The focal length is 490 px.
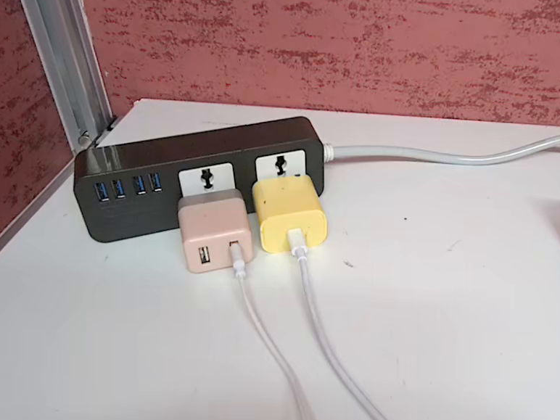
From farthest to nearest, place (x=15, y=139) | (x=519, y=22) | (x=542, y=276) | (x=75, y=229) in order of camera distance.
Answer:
(x=15, y=139) > (x=519, y=22) > (x=75, y=229) > (x=542, y=276)

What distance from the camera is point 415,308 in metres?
0.268

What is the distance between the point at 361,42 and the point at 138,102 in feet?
0.718

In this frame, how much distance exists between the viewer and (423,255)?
0.302 meters

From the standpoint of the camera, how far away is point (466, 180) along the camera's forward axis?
0.363 meters

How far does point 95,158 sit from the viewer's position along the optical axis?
0.319 m

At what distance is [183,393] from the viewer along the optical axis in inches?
9.47

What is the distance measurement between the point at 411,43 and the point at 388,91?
0.150ft

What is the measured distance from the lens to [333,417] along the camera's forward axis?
0.222 m

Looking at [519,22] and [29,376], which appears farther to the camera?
[519,22]

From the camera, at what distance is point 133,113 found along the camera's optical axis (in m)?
0.475

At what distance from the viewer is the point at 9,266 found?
0.322 m

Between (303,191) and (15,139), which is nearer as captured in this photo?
(303,191)

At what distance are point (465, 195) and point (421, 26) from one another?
0.483 ft

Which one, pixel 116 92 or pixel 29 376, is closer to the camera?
pixel 29 376

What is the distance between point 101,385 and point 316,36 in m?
0.310

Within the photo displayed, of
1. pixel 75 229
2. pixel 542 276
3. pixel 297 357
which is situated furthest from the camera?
pixel 75 229

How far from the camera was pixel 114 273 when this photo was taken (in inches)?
12.23

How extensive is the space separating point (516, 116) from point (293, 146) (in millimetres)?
233

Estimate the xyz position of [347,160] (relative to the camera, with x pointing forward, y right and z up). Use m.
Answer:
(0.394, 0.057, 0.037)

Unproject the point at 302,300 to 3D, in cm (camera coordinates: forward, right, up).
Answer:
(28.1, 1.5, -4.9)

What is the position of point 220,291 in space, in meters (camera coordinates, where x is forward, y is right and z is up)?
(0.291, -0.033, -0.046)

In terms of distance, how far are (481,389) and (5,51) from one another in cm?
42.1
